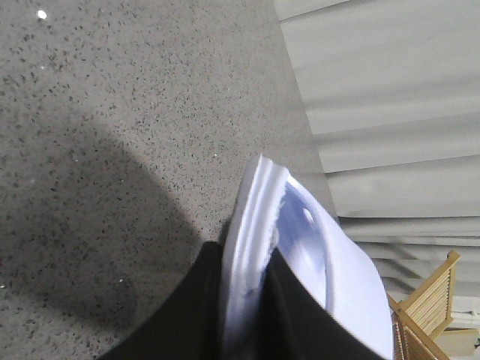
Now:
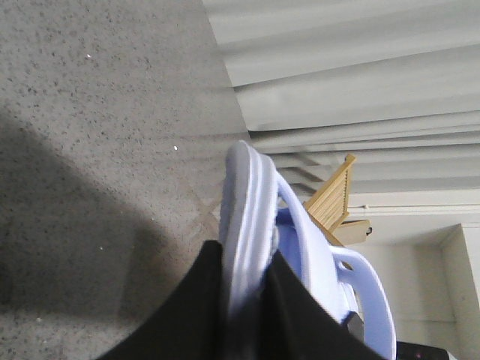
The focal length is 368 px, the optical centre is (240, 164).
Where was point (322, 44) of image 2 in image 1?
[420, 136]
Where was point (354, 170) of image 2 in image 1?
[459, 269]
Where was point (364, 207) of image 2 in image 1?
[471, 313]
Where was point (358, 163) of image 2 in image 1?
[463, 262]
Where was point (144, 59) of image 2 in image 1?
[251, 152]
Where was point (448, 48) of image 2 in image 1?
out of view
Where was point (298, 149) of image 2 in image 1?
[392, 240]
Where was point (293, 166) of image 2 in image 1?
[386, 257]
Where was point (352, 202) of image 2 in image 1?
[456, 306]
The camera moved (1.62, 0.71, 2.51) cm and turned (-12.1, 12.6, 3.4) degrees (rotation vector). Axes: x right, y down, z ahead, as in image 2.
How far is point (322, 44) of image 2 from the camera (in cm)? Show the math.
In image 1: (420, 136)
Lens distortion: small
Without the rotation = (420, 136) rotated by (12.1, -12.6, -3.4) degrees = (329, 52)
Shift in y = 52 - 44 = 8 px, too small to triangulate
Depth by eye ≈ 71.1 cm
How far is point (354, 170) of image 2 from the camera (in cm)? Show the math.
In image 1: (459, 269)
Lens distortion: small
Without the rotation = (459, 269) rotated by (12.1, -12.6, -3.4) degrees = (359, 173)
Shift in x = 359 - 354 = 5 px, too small to triangulate
Depth by eye ≈ 115.1 cm
